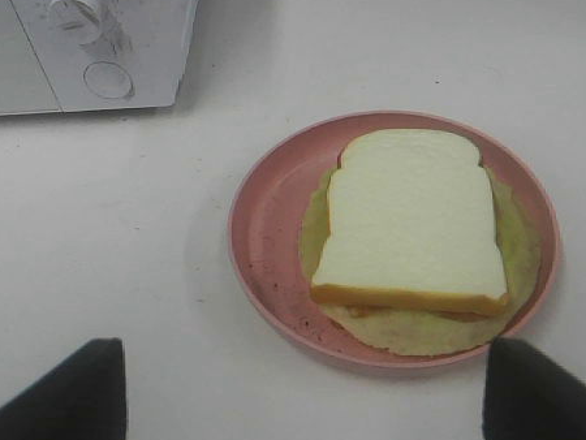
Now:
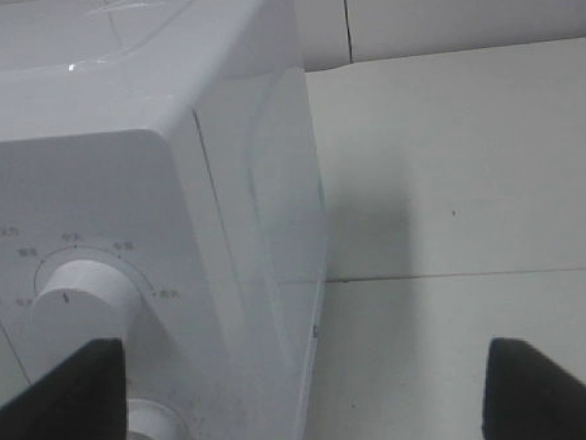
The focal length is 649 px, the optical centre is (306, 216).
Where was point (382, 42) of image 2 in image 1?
out of view
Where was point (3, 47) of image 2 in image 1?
out of view
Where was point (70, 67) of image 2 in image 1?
out of view
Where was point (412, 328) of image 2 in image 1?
out of view
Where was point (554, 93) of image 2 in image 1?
out of view
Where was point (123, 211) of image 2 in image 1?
out of view
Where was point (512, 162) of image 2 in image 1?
out of view
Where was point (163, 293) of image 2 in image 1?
out of view
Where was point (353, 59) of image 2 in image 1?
out of view
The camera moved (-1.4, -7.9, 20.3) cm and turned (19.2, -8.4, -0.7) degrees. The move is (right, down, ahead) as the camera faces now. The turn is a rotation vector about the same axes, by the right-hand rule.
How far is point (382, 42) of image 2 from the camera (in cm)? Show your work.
In image 1: out of view, so can't triangulate
Depth by eye: about 102.0 cm
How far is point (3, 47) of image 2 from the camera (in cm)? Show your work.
In image 1: out of view, so can't triangulate
Depth by eye: about 34.9 cm
